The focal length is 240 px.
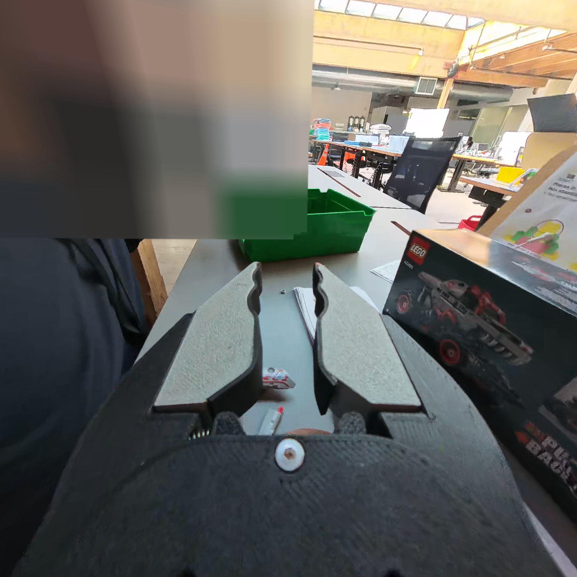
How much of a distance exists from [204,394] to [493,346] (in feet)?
0.911

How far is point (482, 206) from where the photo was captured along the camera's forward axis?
14.788ft

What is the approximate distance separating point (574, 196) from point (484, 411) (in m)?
0.302

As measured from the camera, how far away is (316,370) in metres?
0.081

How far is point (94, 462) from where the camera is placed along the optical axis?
5.2cm

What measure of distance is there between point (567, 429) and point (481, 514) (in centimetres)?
24.1

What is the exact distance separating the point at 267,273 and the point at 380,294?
0.215m

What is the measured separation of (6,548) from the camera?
0.185m

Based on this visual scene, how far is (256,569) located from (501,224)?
0.489m

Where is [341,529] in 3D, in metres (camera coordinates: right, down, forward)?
(0.009, 0.040, 0.041)

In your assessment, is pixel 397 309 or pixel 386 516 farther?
pixel 397 309

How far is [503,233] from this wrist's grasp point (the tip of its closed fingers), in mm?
391

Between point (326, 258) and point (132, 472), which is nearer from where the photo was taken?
point (132, 472)

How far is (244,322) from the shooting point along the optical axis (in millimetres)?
90

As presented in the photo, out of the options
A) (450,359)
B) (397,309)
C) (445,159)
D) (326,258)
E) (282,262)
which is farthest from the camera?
(445,159)

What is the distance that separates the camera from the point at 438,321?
0.953 feet

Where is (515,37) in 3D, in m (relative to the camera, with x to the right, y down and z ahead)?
(4.490, -4.965, 4.787)

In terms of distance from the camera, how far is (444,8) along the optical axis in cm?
406.8

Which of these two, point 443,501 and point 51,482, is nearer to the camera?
point 443,501

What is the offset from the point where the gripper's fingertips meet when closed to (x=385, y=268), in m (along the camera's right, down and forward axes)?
(0.211, -0.030, 0.372)

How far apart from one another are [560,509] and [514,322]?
0.495 feet

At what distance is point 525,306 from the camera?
20.6cm

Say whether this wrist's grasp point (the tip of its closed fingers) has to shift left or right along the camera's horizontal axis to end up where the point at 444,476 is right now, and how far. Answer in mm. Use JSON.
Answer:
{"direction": "right", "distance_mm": 31}

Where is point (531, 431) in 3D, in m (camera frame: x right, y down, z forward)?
(0.211, 0.124, 0.210)

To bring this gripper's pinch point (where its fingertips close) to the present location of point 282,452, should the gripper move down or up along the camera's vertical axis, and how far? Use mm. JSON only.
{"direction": "down", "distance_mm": 49}

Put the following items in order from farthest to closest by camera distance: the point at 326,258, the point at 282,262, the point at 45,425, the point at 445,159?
the point at 445,159
the point at 326,258
the point at 282,262
the point at 45,425

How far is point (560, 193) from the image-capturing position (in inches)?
12.71
